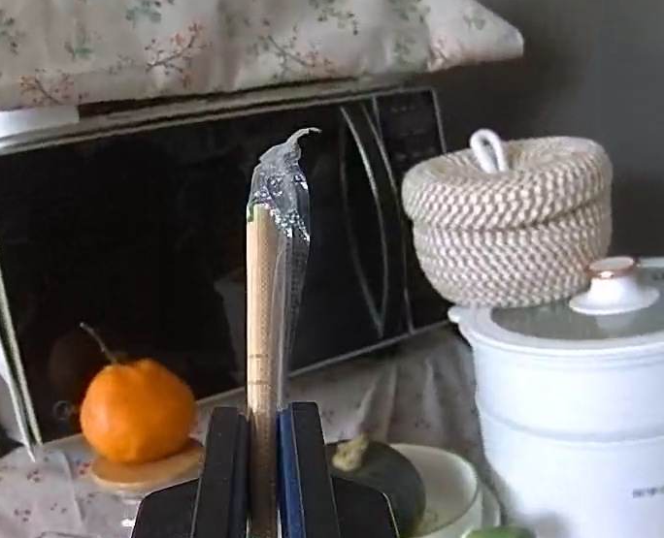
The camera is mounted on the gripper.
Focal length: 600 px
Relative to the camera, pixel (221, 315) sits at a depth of 63.1 cm.
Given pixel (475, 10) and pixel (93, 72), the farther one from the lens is pixel (475, 10).
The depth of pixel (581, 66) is 76.1 cm.
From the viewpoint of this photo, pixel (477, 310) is 54.5 cm away.
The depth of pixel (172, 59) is 55.9 cm.
